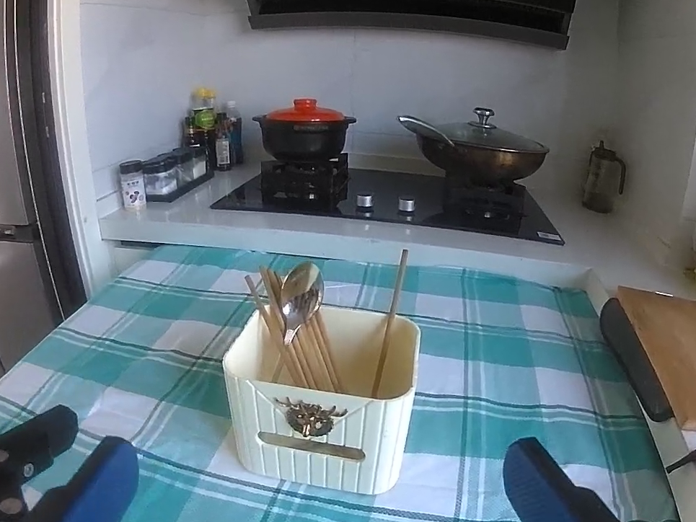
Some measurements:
Test: the red-lidded pot at <305, 133> width greater than 9.7 cm?
Yes.
depth from camera for the wok at <478, 151>
Give it in cm. Roughly is fine. Tell me briefly.
82 cm from the camera.
depth check: the teal checked tablecloth at <197, 313> vs the cream utensil holder at <323, 418>, which is farther
Tell me briefly.
The teal checked tablecloth is the farther one.
Please estimate how far the teal checked tablecloth at <197, 313> lies from the wok at <478, 151>. Give it in cm. Roughly is fine. Tell me briefly.
approx 62 cm
Judging from the image, how far is the red-lidded pot at <305, 133> from the cream utensil holder at <323, 418>? Give it in cm. Roughly is fine. Tell me briefly.
Somewhere around 77 cm.
